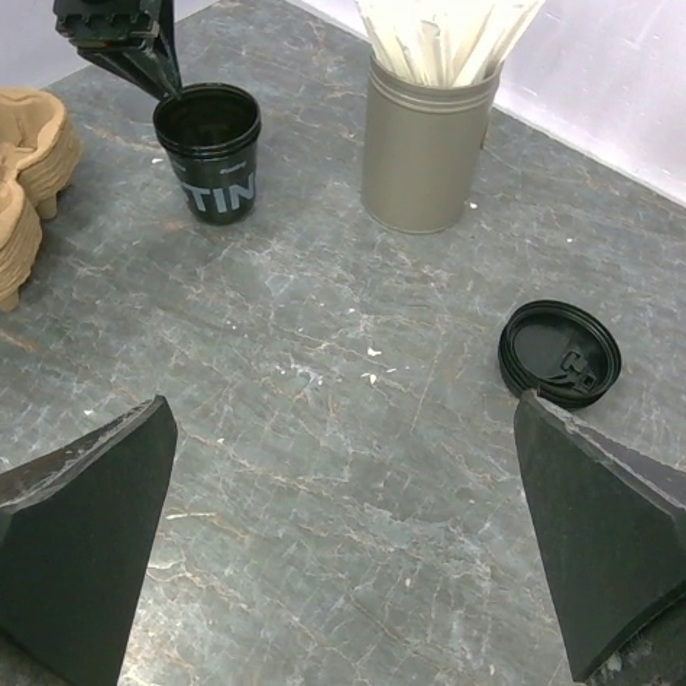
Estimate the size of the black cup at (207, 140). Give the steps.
Actual size ≈ 11.9 cm
Edges: (207, 84), (207, 222)
Apparent size = 222 − 84 = 138 px
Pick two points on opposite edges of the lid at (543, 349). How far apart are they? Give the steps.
Actual size ≈ 9.4 cm
Edges: (501, 339), (620, 370)
Apparent size = √((620 − 501)² + (370 − 339)²) = 123 px
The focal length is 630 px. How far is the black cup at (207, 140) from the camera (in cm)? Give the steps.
Distance = focal length × actual size ÷ apparent size = 630 × 11.9 ÷ 138 = 54.3 cm
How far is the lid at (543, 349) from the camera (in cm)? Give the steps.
Distance = focal length × actual size ÷ apparent size = 630 × 9.4 ÷ 123 = 48.1 cm
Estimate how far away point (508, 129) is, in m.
0.69
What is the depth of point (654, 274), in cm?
58.1
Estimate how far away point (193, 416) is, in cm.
48.0
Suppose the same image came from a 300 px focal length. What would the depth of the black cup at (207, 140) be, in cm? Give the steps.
Distance = focal length × actual size ÷ apparent size = 300 × 11.9 ÷ 138 = 25.9 cm
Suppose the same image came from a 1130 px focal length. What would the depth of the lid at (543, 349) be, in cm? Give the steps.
Distance = focal length × actual size ÷ apparent size = 1130 × 9.4 ÷ 123 = 86.4 cm
